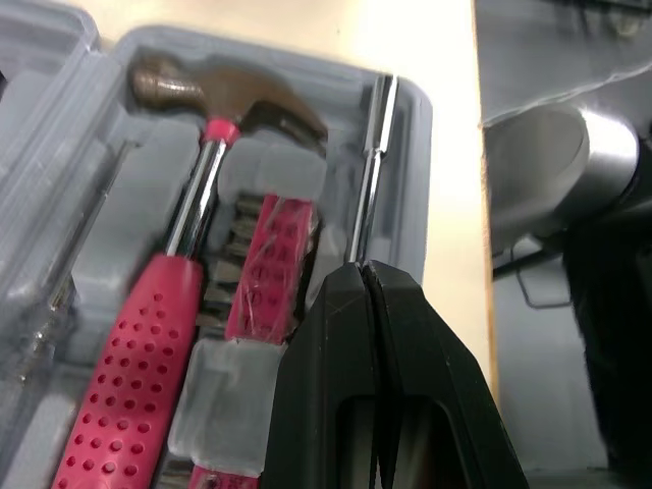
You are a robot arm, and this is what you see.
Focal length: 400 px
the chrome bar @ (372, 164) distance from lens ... 13.8 cm
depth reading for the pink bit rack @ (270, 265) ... 11.7 cm
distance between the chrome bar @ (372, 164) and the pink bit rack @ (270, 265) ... 5.0 cm
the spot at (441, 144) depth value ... 15.6 cm
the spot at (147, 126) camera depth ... 13.6 cm
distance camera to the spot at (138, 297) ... 10.7 cm
